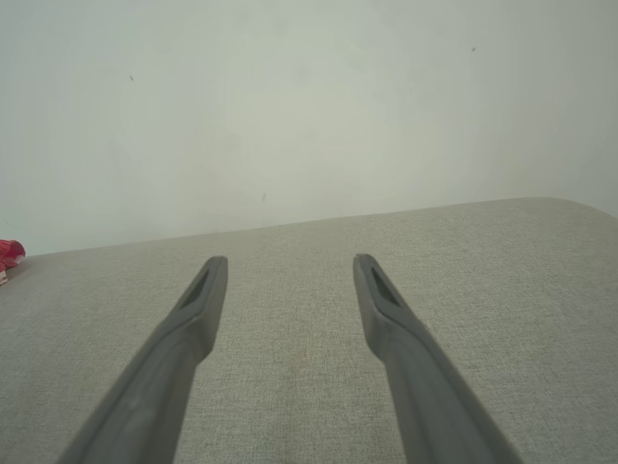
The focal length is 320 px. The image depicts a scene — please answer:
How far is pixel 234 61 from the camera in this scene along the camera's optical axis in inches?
21.76

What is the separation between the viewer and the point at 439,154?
594 millimetres

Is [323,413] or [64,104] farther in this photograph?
[64,104]

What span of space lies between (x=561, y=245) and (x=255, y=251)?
339 mm

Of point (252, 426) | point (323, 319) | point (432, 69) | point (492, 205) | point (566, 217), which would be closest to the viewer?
point (252, 426)

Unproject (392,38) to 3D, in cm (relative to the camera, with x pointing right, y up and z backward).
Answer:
(13.4, 31.1, -52.9)

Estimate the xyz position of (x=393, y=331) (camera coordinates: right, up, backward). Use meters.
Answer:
(0.021, -0.025, -0.077)

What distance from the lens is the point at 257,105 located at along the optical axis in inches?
22.77

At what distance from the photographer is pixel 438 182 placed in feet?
2.012

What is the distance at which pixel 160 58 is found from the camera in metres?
0.556

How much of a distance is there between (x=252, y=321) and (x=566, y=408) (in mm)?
224

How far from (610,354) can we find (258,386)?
0.240 m

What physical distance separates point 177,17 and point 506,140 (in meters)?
0.600

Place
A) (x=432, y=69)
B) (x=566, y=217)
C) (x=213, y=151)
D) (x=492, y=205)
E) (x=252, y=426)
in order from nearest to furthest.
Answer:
(x=252, y=426) → (x=566, y=217) → (x=492, y=205) → (x=432, y=69) → (x=213, y=151)

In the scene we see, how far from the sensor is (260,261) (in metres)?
0.372

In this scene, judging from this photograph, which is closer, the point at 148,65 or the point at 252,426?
the point at 252,426

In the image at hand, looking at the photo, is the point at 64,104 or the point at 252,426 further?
the point at 64,104

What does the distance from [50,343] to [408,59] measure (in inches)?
24.37

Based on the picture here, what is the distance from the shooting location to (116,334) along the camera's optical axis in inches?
10.98

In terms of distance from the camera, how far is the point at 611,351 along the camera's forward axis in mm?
203

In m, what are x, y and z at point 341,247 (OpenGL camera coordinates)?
(0.039, -0.019, -0.377)

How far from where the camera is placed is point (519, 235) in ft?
1.161

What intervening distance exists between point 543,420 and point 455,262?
16.6 centimetres
